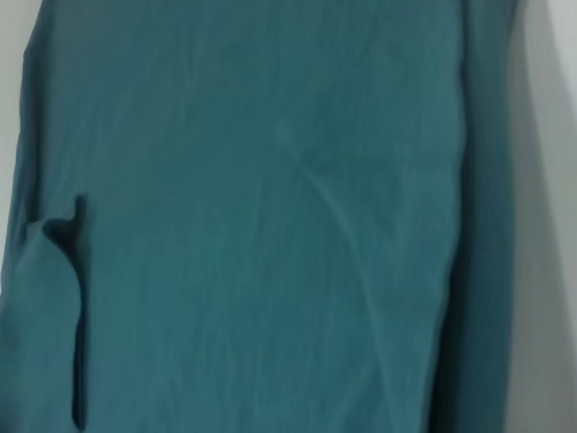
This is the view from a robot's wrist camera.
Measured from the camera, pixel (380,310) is 27.3 cm away.
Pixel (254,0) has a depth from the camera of 42.3 cm.
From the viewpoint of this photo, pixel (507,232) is 24.4 cm away.
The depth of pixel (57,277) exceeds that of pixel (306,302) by 19.5 cm.
